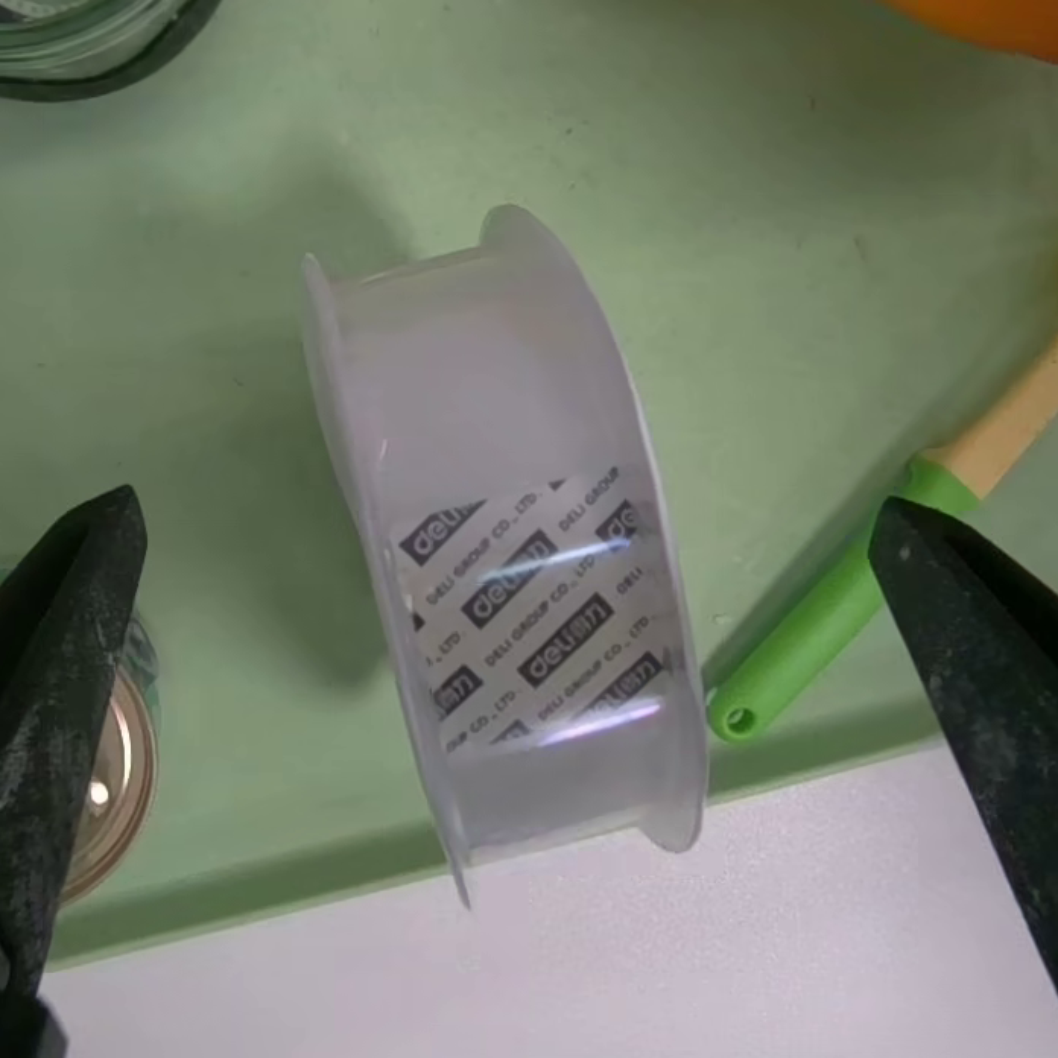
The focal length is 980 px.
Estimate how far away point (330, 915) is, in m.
0.23
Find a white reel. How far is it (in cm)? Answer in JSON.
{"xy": [508, 534], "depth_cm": 11.7}
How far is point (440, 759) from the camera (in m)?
0.12
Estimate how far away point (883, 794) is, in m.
0.24
